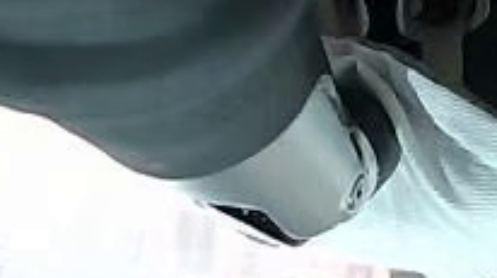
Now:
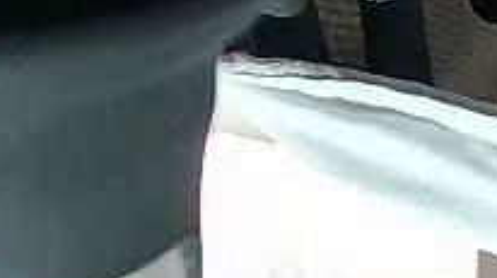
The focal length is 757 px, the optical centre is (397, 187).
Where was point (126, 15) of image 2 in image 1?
on the gripper
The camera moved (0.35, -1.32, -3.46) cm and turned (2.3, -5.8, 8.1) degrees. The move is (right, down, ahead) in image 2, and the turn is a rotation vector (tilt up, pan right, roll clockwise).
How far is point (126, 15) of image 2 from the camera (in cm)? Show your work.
Match in image 1: it moves with the camera, so can't triangulate
Estimated depth: about 6.8 cm
